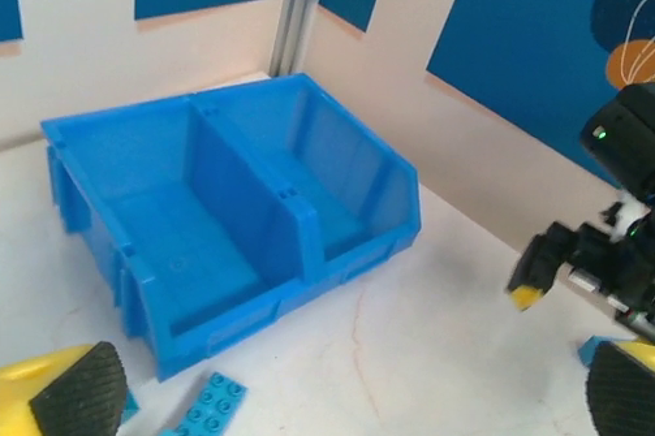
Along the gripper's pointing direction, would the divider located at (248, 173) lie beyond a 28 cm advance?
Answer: yes
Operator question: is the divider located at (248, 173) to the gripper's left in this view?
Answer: yes
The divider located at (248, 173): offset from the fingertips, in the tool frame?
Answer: left 9.7 cm, down 13.5 cm, forward 37.1 cm
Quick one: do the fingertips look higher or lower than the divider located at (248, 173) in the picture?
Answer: lower
